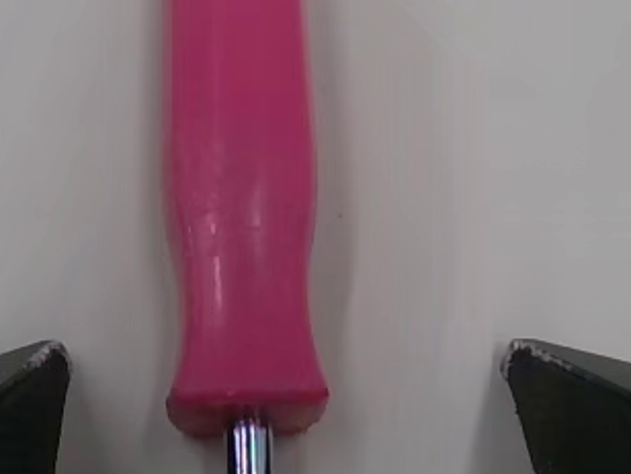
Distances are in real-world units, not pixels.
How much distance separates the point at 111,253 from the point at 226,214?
20 millimetres

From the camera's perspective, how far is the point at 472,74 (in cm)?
12.3

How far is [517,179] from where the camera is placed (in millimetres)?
115

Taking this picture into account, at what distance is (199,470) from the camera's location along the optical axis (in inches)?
3.62

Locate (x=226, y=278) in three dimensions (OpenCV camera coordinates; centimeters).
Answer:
(-1.0, 0.5, 9.0)

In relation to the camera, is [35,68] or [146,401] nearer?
[146,401]

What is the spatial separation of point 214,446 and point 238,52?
49mm

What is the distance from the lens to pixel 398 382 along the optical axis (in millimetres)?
99

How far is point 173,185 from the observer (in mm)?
97

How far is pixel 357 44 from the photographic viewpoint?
0.124m

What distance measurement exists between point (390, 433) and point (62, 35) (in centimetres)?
7.6

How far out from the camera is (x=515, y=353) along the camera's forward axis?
10.0 cm

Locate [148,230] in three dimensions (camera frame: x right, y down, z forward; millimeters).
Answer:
(-22, -1, 106)

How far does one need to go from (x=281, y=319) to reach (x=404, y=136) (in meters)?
0.039

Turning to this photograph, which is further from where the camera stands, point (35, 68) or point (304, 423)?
point (35, 68)

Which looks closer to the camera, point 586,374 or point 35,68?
point 586,374

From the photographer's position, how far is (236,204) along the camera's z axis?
94 mm

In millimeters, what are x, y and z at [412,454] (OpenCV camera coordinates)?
(11, 26, 95)

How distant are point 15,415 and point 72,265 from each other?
28 mm

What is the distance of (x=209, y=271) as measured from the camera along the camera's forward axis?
0.297 feet

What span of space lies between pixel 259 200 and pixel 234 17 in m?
0.026
